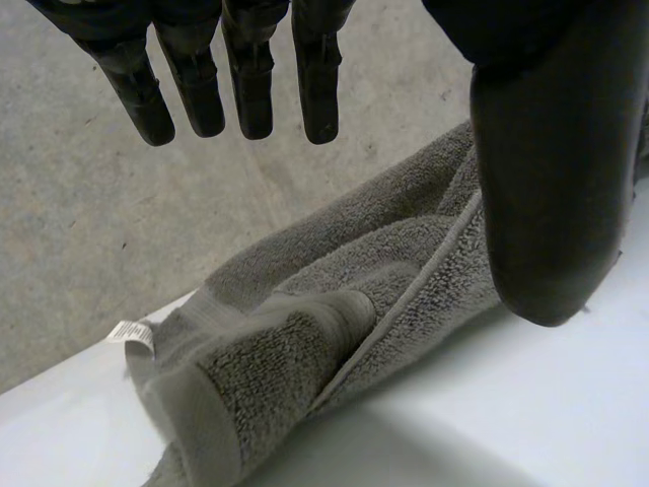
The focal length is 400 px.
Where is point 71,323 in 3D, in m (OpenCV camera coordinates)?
(-0.329, 0.099, 0.511)

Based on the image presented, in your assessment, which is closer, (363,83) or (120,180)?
(120,180)

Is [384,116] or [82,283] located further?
[384,116]

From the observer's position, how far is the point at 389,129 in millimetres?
713

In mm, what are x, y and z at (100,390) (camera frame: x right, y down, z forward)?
(-225, 143, 395)

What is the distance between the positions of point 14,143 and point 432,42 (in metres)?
0.685

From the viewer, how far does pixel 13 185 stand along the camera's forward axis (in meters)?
0.474

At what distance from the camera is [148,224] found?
1.788ft

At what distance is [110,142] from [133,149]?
0.028 metres

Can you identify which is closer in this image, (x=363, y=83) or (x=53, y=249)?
(x=53, y=249)

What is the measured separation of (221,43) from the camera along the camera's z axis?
1.868 ft

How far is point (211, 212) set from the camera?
582 millimetres

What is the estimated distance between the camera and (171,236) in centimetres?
56.0

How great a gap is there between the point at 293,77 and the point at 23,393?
554 mm

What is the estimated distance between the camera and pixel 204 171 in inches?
22.59

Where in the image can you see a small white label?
(128, 333)

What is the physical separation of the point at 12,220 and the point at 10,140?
0.313 feet

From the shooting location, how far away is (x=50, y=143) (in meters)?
0.488
